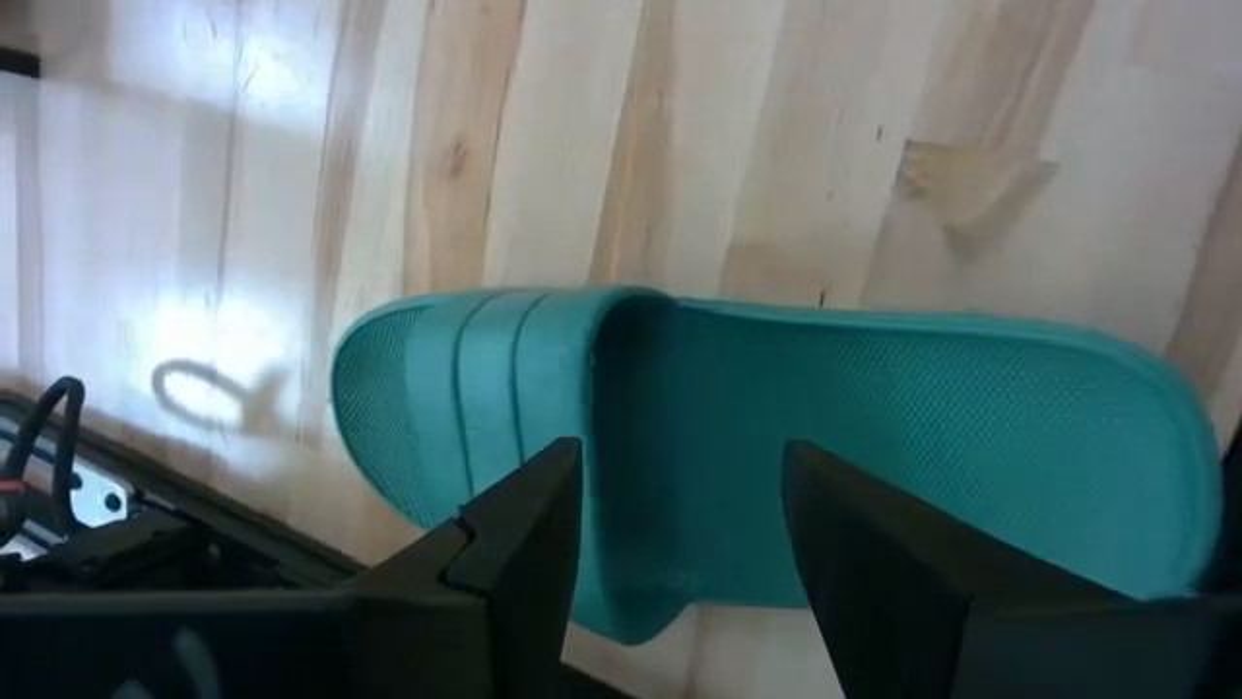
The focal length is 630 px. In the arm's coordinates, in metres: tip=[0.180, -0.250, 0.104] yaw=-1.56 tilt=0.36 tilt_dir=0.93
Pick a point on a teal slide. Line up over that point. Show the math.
Teal slide: at (1019, 418)
Where the gripper would land: (739, 389)
Error right in the picture: about 0.072 m
Error up in the picture: about -0.005 m
Picture right, in the arm's axes = (cos(yaw), sin(yaw)) = (cos(-1.56), sin(-1.56)) = (0.011, -1.000)
Picture up, in the arm's axes = (-sin(yaw), cos(yaw)) = (1.000, 0.011)
Move = error right * picture right + error up * picture up = 0.072 * (0.011, -1.000) + (-0.005) * (1.000, 0.011) = (-0.004, -0.072) m
Target = tip + move = (0.180, -0.250) + (-0.004, -0.072) = (0.176, -0.322) m
Distance to move = sqrt((-0.004)^2 + (-0.072)^2) = 0.072 m
Lined up to begin with (within 0.02 m)? 0.072 >= 0.02, so no
